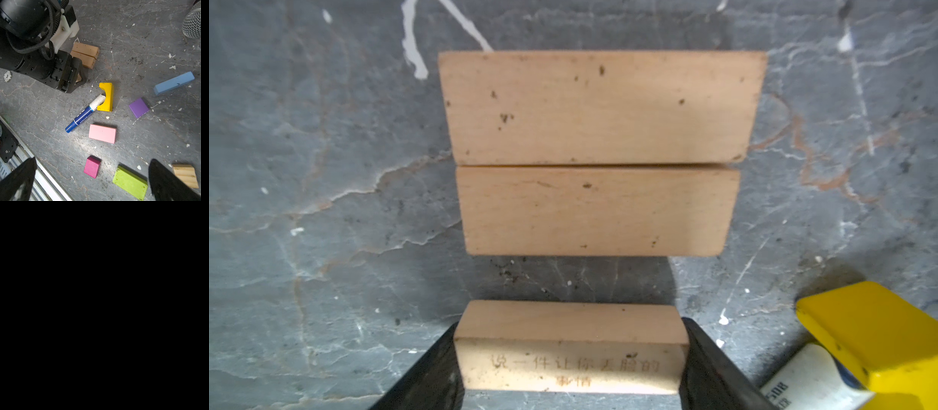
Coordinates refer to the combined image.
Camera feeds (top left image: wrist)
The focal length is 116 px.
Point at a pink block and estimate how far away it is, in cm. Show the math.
Pixel: (102, 133)
Endpoints: (89, 131), (115, 136)
Span in the image = √((115 - 89)² + (136 - 131)²) = 26 px
Physical span ≈ 5.9 cm
Depth = focal length · physical span / span in the image = 116 · 5.9 / 26 = 26.3 cm
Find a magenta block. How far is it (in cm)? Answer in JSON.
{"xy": [92, 167], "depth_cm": 25.2}
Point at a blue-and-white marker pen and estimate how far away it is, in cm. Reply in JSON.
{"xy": [84, 115], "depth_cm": 27.4}
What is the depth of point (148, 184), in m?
0.223
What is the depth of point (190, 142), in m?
0.210
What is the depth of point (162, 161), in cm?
22.1
